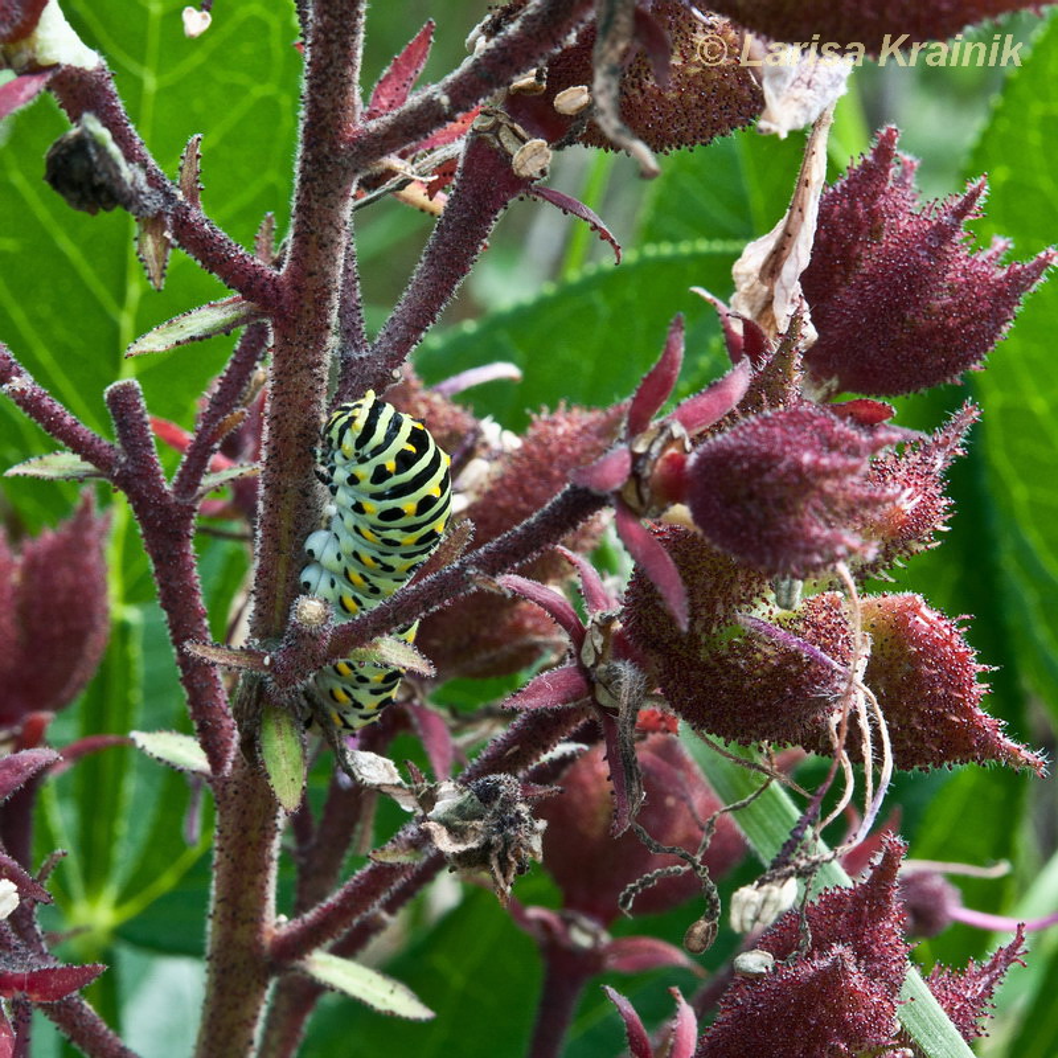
Prompt: please estimate depth for the caterpillar body segment near (373, 534)
(Unit: centimeters) Tell me briefly.
Response: Somewhere near 18.6 cm.

Prompt: What's the depth of the plant branch near (173, 568) in this frame, in centimeters? Answer in a sentence.
Response: The plant branch near (173, 568) sits about 17.9 cm away.

Prompt: the depth at pixel (86, 278), in centimeters? Answer in a sentence.
Response: It's roughly 26.7 cm from the lens.

Prompt: Determine the distance from the caterpillar body segment near (373, 534) to pixel (210, 251). (Unit: centimeters) Tell me briefly.
Response: 3.4 cm or so.

Prompt: Say the depth of pixel (794, 616). (Unit: centimeters) Tell me briefly.
Response: Estimated at 16.9 cm.

Prompt: How far away does pixel (443, 102) sit from the point where this was shot, in centimeters? Tell me briefly.
Response: Roughly 15.4 cm.

